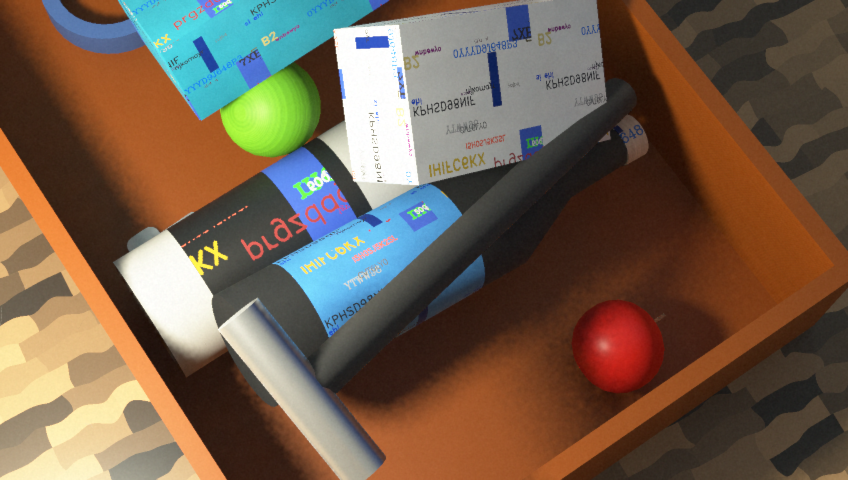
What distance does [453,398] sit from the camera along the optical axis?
1042 mm

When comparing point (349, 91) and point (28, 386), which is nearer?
point (349, 91)

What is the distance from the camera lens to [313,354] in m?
0.844

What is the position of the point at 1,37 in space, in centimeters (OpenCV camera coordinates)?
(-30.3, -14.5, 112.3)

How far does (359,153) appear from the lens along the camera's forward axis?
0.943m

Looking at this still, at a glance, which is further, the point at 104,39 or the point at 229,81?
the point at 104,39

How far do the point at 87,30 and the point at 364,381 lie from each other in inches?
12.44

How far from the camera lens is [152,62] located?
1.119 meters

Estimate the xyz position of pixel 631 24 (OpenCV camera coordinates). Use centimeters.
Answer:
(13.5, -14.0, 101.8)

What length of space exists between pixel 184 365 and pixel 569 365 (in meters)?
0.256

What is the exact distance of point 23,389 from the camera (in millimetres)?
1042

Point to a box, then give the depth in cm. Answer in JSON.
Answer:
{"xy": [466, 87], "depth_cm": 92.2}

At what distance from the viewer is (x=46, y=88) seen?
3.644 feet

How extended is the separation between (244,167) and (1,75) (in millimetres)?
188

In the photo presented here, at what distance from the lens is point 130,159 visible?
3.589ft

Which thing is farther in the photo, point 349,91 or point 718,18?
point 718,18

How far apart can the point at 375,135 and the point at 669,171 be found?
0.264 m

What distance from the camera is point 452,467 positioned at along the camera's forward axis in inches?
40.42
